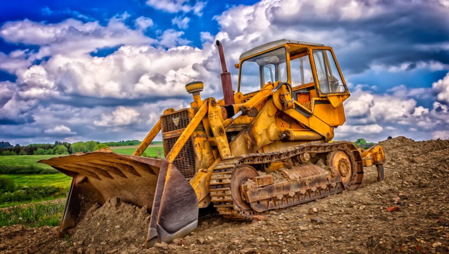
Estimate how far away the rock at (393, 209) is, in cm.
603.1
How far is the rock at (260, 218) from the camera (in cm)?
577.3
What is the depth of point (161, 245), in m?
4.54
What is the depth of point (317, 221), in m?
5.45
